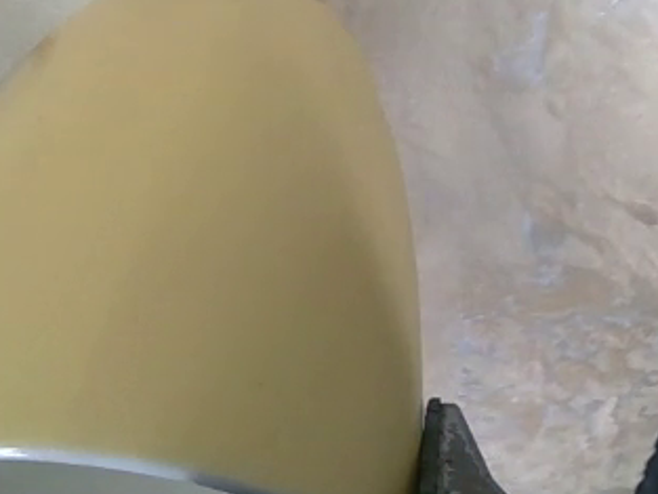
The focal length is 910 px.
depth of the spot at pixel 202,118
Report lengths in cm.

11.3

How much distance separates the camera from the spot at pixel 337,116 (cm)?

13.2

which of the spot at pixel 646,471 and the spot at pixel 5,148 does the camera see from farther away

spot at pixel 646,471

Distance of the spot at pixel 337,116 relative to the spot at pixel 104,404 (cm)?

6.4

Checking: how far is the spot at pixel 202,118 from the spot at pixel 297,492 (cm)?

4.9

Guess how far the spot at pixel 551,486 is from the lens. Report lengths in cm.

32.1

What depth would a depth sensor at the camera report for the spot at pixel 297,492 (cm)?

8.5

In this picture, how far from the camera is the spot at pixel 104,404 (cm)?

8.0

